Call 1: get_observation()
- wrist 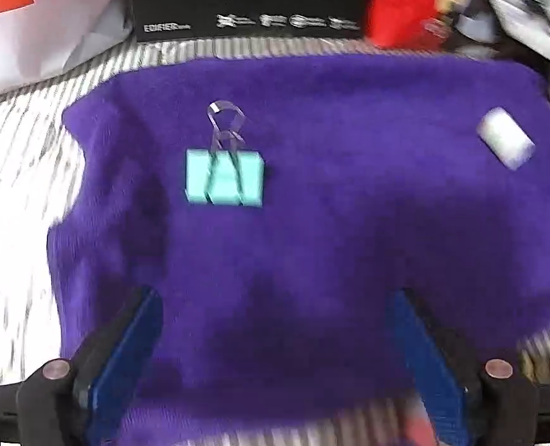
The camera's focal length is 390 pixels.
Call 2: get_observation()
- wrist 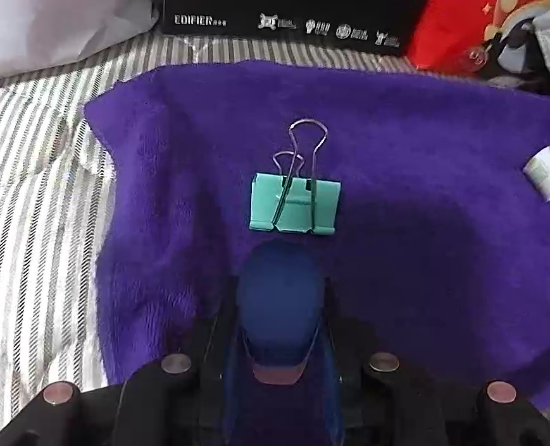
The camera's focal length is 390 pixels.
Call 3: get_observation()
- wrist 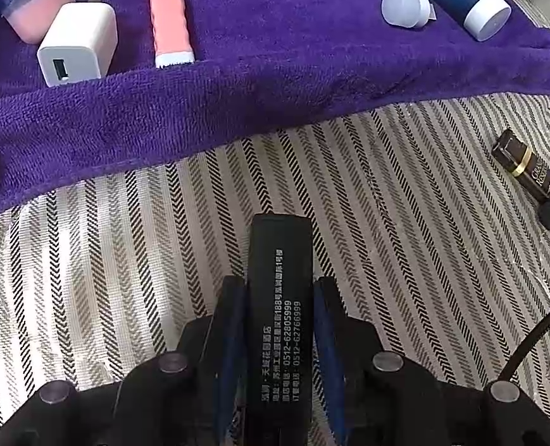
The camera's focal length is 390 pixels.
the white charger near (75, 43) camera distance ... 0.118 m
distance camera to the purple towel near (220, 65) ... 0.119 m
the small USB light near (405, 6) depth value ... 0.186 m
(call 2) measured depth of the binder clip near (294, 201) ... 0.183 m
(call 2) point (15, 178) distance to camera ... 0.181 m
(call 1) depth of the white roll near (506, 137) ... 0.237 m
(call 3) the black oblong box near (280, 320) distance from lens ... 0.115 m
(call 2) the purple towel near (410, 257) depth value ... 0.195 m
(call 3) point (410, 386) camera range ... 0.072 m
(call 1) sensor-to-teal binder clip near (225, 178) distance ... 0.214 m
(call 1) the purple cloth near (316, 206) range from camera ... 0.222 m
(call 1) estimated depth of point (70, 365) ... 0.075 m
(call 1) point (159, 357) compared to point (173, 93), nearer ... point (159, 357)
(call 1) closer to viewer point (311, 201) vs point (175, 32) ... point (311, 201)
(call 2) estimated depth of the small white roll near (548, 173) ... 0.230 m
